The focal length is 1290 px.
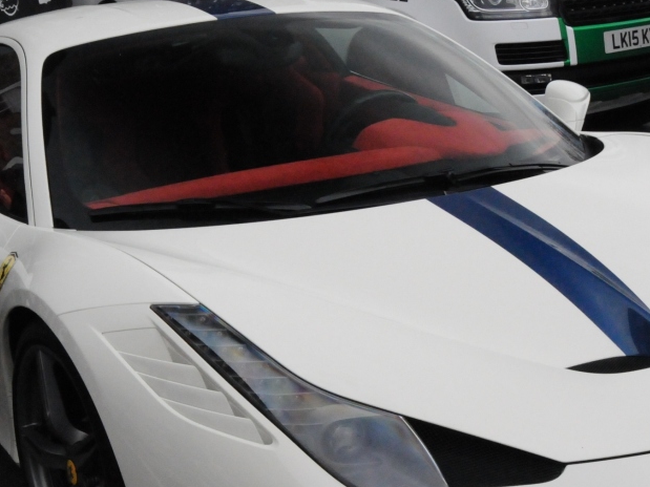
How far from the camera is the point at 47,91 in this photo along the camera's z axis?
3390 mm

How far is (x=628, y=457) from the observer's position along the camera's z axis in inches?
87.9

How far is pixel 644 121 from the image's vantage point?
754cm

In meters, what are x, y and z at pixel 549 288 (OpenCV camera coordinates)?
(0.47, 0.09, 2.69)

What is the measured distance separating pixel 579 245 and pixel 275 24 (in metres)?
1.25

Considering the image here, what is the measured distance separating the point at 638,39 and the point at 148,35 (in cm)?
381

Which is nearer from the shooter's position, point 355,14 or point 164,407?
point 164,407

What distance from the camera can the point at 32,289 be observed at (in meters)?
2.91

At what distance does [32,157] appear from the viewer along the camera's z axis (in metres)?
3.25

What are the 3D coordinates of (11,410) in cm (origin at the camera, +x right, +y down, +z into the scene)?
(-77, 41, 318)

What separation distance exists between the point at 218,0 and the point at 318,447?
6.70 feet

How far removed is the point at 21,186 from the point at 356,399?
1.32 meters

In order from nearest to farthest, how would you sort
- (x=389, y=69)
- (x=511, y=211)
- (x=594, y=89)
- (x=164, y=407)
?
(x=164, y=407), (x=511, y=211), (x=389, y=69), (x=594, y=89)

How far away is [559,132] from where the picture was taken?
362 cm

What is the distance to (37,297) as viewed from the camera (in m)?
2.88

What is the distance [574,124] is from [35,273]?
176 centimetres

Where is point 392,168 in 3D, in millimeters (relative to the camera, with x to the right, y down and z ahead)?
(168, -187, 3225)

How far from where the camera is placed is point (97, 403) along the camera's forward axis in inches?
101

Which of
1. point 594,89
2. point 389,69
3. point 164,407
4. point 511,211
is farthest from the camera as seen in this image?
point 594,89

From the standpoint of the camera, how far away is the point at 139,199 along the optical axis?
3.11 m

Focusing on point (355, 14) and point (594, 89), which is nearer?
point (355, 14)

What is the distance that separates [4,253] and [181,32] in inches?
33.0
